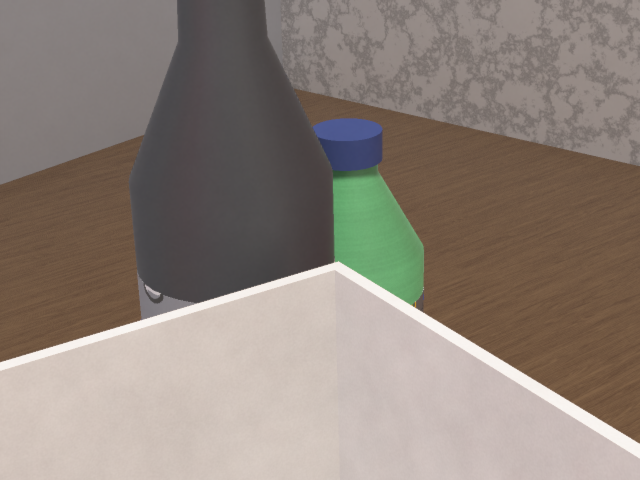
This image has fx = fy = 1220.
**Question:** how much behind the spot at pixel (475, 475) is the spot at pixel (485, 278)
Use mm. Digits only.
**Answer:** 2435

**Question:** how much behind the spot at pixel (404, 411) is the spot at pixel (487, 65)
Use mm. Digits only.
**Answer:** 3283

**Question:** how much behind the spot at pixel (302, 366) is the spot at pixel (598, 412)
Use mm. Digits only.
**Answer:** 1848

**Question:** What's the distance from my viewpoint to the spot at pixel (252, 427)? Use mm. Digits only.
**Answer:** 416

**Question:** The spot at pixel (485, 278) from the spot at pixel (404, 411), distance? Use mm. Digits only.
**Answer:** 2435

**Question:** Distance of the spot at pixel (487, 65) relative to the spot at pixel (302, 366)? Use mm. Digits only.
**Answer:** 3349

